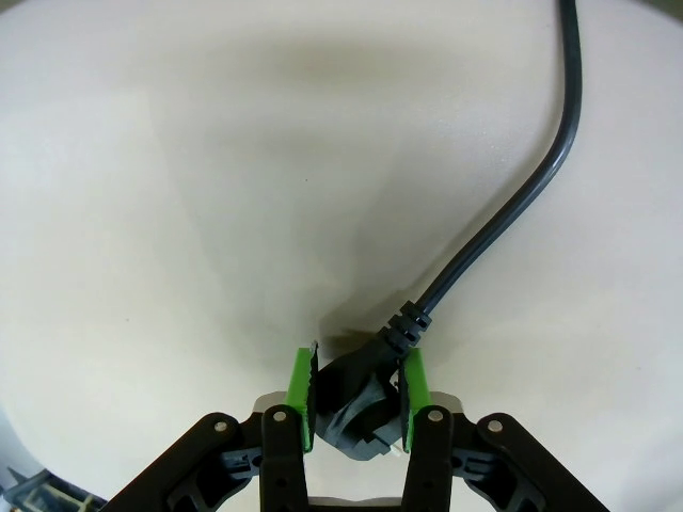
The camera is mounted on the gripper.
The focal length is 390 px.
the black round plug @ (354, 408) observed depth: 13.3 cm.
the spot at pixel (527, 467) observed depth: 7.8 cm.
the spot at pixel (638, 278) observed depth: 13.7 cm.
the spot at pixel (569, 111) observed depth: 11.4 cm.
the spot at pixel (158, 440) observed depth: 21.6 cm.
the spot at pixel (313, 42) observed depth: 11.9 cm.
